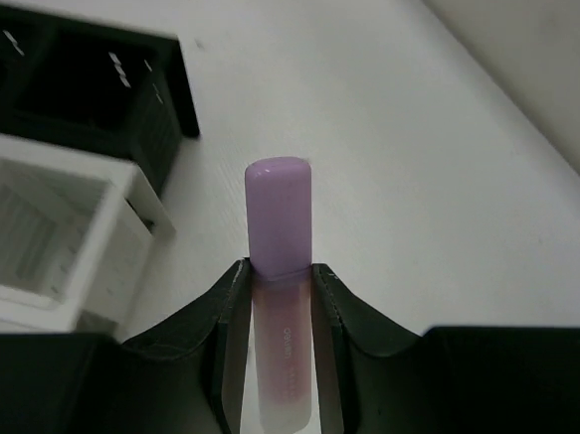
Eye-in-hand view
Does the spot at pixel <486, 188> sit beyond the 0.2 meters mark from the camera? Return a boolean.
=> true
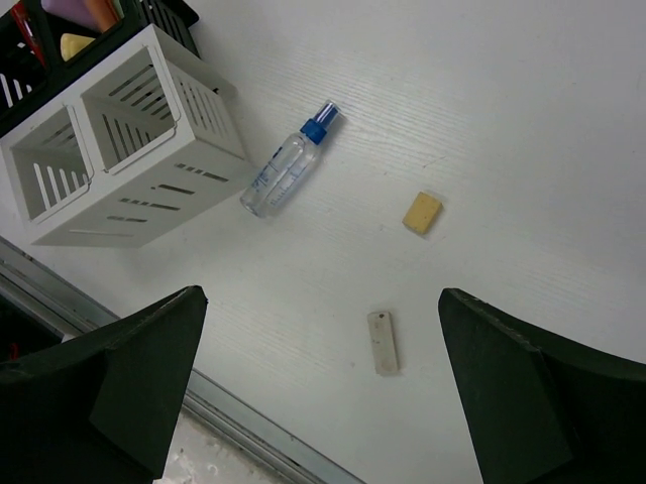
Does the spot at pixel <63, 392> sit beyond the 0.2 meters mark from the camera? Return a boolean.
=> false
